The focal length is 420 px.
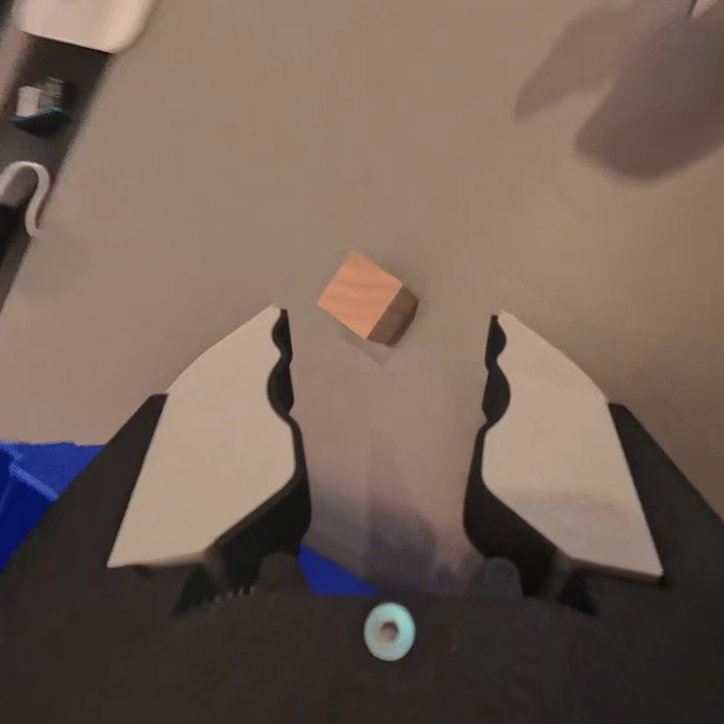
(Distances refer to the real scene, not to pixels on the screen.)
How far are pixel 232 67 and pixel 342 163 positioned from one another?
0.457 ft

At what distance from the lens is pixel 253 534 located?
67 mm

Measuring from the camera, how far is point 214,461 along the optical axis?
0.254 ft

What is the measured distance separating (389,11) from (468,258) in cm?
19.6

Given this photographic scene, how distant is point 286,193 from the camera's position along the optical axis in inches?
12.14

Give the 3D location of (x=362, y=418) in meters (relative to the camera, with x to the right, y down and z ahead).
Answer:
(0.001, 0.036, 0.274)

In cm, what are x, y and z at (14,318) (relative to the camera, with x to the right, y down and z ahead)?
(-31.2, -4.1, 40.2)

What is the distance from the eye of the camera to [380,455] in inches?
10.56

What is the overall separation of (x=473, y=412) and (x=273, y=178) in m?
0.224

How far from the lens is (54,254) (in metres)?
0.391

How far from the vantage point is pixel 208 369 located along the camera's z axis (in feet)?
0.327

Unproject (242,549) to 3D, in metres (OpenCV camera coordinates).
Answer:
(-0.018, 0.028, 0.067)

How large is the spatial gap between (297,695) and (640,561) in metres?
0.049

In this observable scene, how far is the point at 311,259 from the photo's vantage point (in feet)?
0.973

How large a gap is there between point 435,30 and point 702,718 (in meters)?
0.354

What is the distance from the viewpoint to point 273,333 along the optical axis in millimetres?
112

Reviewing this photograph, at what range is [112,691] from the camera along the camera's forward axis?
4.8cm
